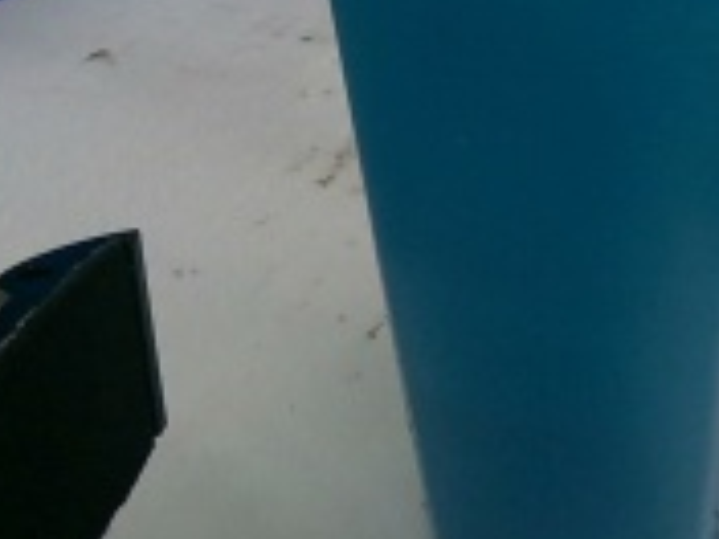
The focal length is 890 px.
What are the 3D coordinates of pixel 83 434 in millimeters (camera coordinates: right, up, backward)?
(-25, -15, -87)

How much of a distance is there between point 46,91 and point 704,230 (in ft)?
0.911

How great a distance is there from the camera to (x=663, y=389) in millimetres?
93

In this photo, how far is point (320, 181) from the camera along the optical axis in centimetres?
24.7

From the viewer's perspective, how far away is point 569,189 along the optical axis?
0.252 feet

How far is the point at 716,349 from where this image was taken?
0.305 feet

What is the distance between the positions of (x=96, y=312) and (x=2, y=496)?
0.067ft

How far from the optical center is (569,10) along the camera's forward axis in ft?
0.219

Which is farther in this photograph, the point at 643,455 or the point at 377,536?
the point at 377,536

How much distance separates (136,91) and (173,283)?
0.107 m

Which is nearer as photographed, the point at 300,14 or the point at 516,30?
the point at 516,30

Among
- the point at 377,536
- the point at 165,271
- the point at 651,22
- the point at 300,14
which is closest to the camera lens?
the point at 651,22

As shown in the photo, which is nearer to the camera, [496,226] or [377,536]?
[496,226]

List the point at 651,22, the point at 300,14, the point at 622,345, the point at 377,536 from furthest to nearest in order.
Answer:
1. the point at 300,14
2. the point at 377,536
3. the point at 622,345
4. the point at 651,22

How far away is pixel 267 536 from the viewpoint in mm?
166

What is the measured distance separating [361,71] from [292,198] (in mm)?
164

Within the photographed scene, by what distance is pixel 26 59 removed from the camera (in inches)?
13.28

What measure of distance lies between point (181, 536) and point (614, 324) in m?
0.109

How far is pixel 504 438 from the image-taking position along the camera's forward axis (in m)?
0.100

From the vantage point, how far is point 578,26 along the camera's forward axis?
0.222ft

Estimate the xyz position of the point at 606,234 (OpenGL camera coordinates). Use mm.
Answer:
(23, 3, -80)

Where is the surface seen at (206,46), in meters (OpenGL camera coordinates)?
(-0.054, 0.080, -0.325)

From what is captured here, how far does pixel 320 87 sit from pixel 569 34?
0.227 metres
